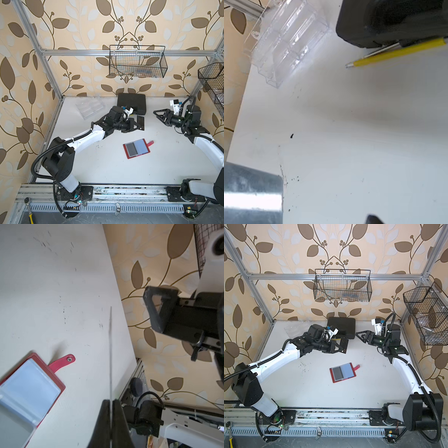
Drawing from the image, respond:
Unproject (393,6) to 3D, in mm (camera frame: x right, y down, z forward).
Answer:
(66, -123, 346)

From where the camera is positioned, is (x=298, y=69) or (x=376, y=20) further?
(x=298, y=69)

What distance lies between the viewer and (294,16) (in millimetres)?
622

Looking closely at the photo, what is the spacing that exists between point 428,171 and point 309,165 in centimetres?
20.1

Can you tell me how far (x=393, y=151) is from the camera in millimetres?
367

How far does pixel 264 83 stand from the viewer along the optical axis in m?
0.67

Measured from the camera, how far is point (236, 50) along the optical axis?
86.3 cm

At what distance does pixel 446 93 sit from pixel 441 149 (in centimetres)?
5.9

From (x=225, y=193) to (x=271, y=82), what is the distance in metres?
0.47

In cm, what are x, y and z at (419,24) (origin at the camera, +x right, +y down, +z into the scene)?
(8.6, -9.1, 31.6)

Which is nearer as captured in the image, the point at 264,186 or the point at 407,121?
the point at 264,186

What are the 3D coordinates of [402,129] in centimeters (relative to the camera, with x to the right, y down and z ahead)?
(7.5, 1.9, 36.5)

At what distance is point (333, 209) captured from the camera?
0.41 meters

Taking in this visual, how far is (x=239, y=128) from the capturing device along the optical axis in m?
0.72

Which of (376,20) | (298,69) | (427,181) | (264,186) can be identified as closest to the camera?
(264,186)

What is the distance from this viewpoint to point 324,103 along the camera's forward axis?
1.569ft

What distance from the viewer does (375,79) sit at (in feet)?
1.35

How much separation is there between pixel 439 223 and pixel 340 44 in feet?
0.96

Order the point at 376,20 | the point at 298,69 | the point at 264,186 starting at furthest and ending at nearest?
the point at 298,69
the point at 376,20
the point at 264,186

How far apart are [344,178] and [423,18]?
226mm

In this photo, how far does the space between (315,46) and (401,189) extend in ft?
1.01

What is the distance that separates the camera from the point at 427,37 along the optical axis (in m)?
0.36

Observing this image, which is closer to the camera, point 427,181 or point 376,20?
point 427,181
